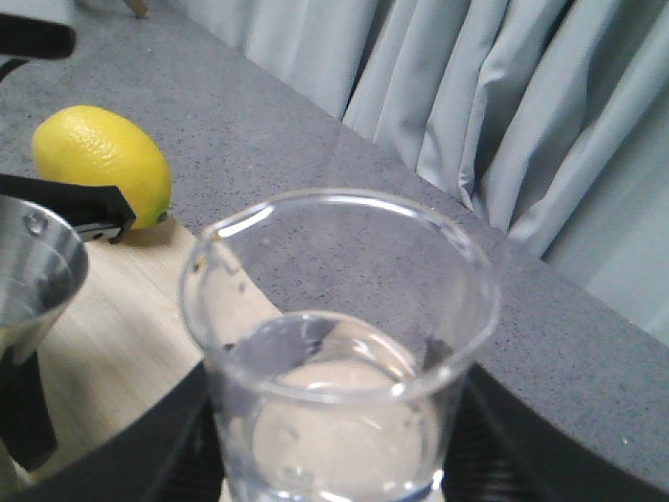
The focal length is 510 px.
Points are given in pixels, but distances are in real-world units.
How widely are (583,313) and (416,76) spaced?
291 mm

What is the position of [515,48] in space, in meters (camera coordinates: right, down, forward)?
(0.160, -0.172, 0.464)

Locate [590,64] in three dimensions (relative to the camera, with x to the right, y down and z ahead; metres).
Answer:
(0.216, -0.151, 0.444)

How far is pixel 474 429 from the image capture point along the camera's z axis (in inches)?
3.44

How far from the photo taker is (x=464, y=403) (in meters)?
0.09

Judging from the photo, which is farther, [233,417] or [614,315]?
[614,315]

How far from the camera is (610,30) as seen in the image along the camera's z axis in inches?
17.02

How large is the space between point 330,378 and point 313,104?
57.9cm

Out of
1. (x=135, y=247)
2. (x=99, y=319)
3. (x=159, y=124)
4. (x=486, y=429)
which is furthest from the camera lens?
(x=159, y=124)

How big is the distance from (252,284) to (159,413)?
0.03m

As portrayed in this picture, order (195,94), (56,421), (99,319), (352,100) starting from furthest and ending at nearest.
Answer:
(352,100) → (195,94) → (99,319) → (56,421)

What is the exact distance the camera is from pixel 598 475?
0.216 ft

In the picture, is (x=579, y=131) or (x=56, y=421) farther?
(x=579, y=131)

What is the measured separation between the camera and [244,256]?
0.10 m

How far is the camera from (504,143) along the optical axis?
51.3 centimetres

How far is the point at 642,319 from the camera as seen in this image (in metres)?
0.49

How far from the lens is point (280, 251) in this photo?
99 millimetres

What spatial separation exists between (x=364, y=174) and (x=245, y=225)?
17.89 inches

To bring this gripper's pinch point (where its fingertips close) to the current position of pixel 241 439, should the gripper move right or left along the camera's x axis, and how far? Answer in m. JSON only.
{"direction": "left", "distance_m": 0.019}

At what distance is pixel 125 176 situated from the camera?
28.5 centimetres

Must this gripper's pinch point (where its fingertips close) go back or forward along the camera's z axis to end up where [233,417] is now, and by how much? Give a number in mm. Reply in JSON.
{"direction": "back", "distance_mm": 20}

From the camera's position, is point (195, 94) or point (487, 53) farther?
point (195, 94)

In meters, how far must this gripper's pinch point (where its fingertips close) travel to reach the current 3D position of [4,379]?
0.08

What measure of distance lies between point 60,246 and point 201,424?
0.274 feet

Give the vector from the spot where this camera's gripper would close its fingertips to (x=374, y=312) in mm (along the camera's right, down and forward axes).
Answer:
(8, -15, 3)

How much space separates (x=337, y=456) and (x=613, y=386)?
1.293 feet

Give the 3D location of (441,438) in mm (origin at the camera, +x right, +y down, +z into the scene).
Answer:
(21, 41, 105)
